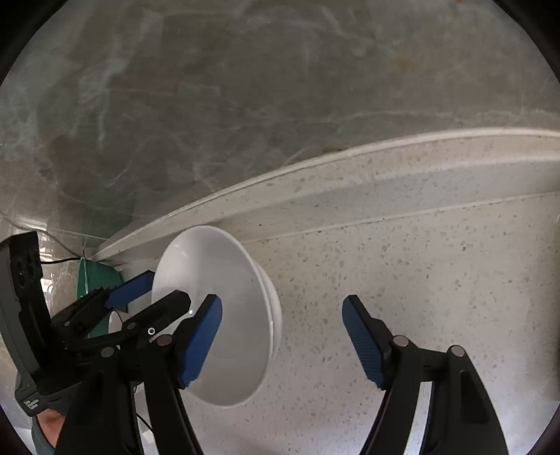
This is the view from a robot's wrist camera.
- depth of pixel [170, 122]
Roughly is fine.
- Close to 6 cm.
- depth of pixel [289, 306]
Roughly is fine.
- Close to 15 cm.
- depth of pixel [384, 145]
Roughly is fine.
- Close to 7 cm.
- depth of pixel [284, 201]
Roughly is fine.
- Close to 11 cm.
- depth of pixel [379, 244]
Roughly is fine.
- Close to 12 cm.
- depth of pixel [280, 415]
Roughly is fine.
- Close to 13 cm.
